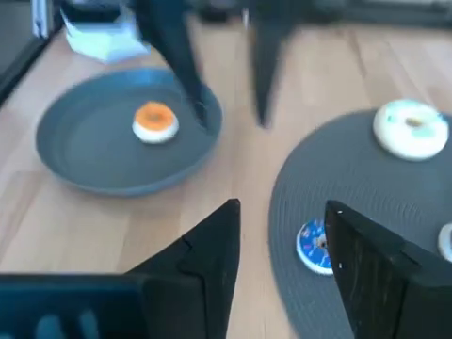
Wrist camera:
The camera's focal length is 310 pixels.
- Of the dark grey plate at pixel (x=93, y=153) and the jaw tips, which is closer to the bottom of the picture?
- the jaw tips
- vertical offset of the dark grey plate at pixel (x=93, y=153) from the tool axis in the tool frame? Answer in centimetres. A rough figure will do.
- 4 centimetres down
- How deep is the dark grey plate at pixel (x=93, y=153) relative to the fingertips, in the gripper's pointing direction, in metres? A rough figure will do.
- 0.22 metres
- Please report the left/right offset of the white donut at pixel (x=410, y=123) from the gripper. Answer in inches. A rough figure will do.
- 7 inches to the right
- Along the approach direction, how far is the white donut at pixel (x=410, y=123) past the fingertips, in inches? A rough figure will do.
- 10 inches
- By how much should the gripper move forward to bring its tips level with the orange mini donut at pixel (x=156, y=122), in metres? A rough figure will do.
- 0.24 metres
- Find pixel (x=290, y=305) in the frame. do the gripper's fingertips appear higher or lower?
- higher
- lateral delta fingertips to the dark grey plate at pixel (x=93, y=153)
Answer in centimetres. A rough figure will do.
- 19 centimetres to the left
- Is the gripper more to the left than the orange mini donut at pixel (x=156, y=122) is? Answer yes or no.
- no
